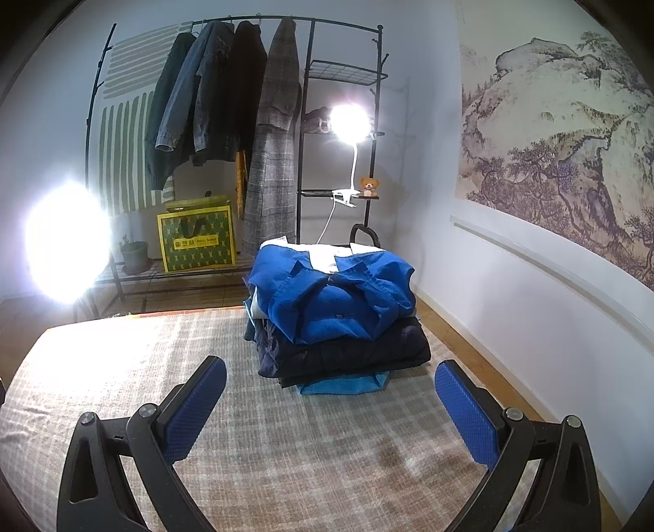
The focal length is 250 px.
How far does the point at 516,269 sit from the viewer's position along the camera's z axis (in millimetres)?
778

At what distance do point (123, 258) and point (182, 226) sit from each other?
1.343 feet

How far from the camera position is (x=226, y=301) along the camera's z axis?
123.1 centimetres

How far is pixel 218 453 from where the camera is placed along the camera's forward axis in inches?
10.42

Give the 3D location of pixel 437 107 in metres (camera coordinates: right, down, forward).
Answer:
(0.612, -0.966, 1.068)

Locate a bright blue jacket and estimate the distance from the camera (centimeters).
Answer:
(333, 297), 42.7 centimeters

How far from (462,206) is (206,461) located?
1270mm

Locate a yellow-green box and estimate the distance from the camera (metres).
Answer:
(197, 240), 1.006 metres

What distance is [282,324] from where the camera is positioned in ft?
1.23

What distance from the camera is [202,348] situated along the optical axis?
46.1 centimetres

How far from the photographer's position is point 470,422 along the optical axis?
74 millimetres

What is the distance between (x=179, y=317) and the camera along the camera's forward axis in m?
0.55

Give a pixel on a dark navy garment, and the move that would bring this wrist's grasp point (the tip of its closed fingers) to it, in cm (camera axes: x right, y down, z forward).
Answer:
(348,358), offset (3.0, 8.6, 25.0)

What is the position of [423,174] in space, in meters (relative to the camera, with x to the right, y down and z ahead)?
(0.554, -0.613, 1.299)

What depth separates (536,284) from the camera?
68.7cm

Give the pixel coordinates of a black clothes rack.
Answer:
(300, 153)

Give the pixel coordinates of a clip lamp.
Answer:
(348,123)

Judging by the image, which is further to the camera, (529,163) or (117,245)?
(117,245)

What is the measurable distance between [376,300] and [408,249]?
1206 mm

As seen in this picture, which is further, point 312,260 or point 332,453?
point 312,260

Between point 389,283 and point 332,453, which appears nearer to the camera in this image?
point 332,453

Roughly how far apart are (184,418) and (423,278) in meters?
1.47

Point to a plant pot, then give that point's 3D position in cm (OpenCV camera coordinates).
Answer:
(135, 256), at (-92.8, -11.5, 95.2)
